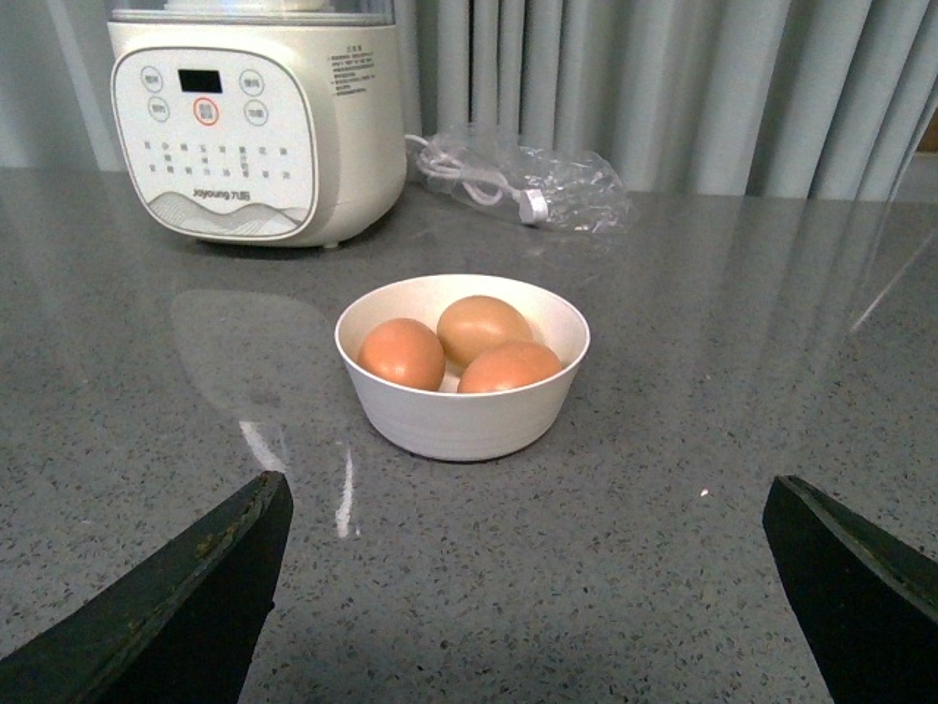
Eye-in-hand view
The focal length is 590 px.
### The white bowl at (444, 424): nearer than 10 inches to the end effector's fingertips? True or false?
true

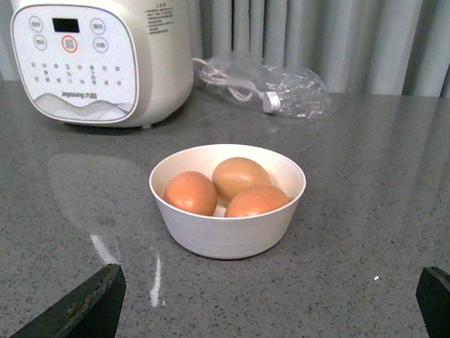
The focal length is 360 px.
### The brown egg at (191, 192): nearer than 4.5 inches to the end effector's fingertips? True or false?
false

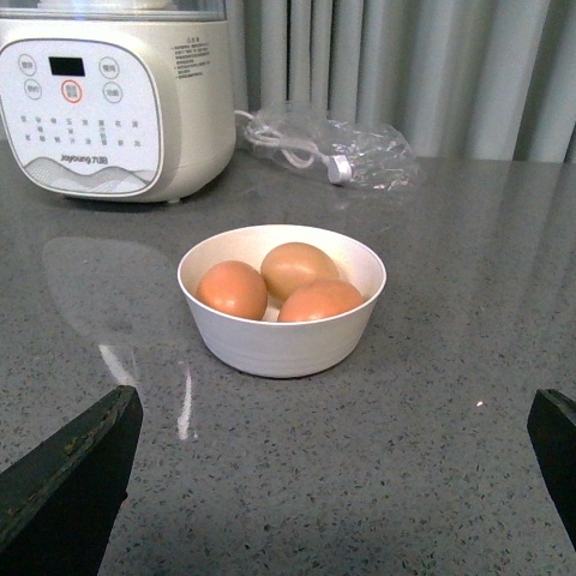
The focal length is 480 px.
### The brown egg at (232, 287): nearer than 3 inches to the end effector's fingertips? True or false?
false

